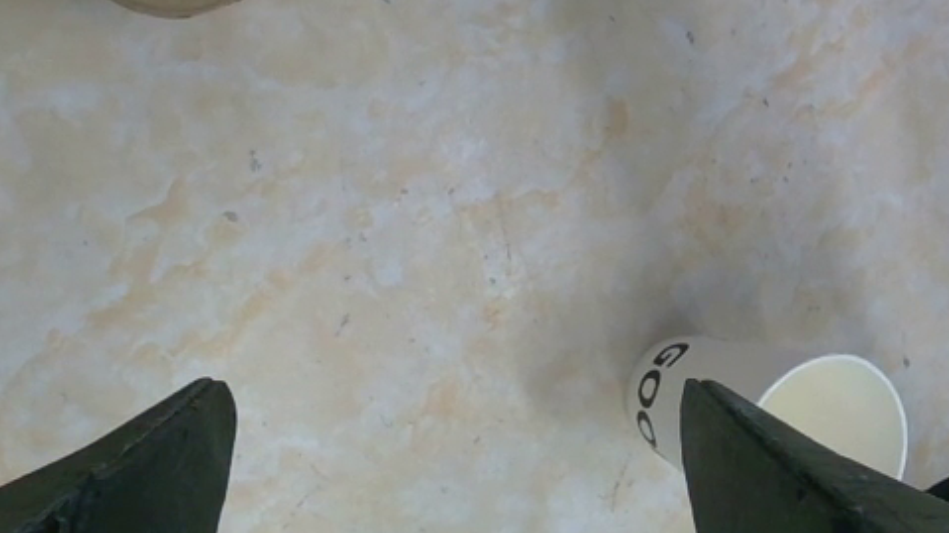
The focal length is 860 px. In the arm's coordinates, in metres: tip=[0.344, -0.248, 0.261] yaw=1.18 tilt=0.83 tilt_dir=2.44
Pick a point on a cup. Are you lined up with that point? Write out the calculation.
Cup: at (827, 393)
Going straight down, the gripper lands at: (277, 282)
Error right in the image: about 0.231 m
Error up in the image: about -0.050 m
Image right, in the arm's axes = (cos(yaw), sin(yaw)) = (cos(1.18), sin(1.18)) = (0.381, 0.925)
Image up, in the arm's axes = (-sin(yaw), cos(yaw)) = (-0.925, 0.381)
Move = error right * image right + error up * image up = 0.231 * (0.381, 0.925) + (-0.050) * (-0.925, 0.381) = (0.134, 0.195) m
New position = tip + move = (0.344, -0.248) + (0.134, 0.195) = (0.478, -0.053) m
Length of the move = sqrt(0.134^2 + 0.195^2) = 0.237 m
Lined up (within 0.02 m)? 0.237 >= 0.02, so no
